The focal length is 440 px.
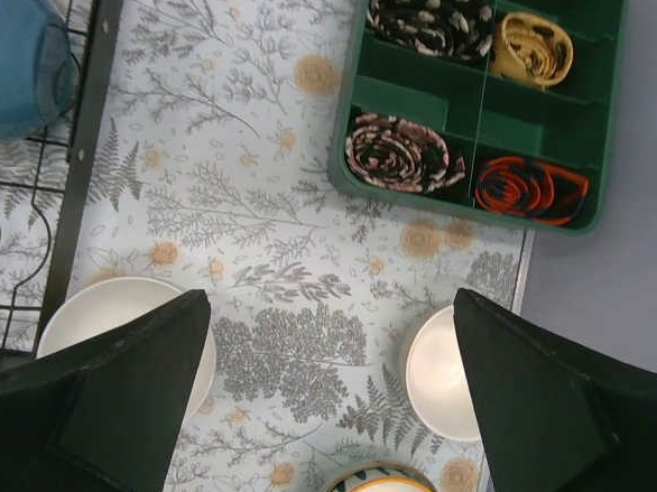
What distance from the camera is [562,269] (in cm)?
44.2

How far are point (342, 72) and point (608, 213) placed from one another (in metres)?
0.28

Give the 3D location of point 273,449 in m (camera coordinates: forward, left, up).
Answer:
(0.391, 0.049, -0.181)

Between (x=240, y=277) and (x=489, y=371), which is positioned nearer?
(x=489, y=371)

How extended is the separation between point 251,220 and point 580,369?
335 mm

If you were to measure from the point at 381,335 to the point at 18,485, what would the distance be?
0.37 meters

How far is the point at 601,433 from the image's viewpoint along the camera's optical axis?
0.07m

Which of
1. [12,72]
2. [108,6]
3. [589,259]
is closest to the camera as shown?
[12,72]

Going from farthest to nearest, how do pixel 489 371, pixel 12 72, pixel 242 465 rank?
pixel 242 465 → pixel 12 72 → pixel 489 371

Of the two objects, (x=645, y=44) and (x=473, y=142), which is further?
(x=645, y=44)

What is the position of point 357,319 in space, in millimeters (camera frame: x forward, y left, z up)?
(410, -27, -69)

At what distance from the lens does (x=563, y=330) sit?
424mm

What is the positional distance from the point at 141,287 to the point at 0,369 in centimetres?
10.2

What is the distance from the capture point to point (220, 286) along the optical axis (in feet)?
1.26

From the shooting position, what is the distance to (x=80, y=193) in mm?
326

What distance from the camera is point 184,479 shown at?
1.229ft

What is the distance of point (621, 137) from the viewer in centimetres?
40.1

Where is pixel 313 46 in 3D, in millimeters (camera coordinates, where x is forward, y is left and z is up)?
(405, 14, 185)

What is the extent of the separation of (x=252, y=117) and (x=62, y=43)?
0.15 meters

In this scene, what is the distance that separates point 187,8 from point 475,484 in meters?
0.52

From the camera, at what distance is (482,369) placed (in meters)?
0.12

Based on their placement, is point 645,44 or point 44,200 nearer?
point 44,200

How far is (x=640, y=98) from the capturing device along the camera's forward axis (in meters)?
0.39
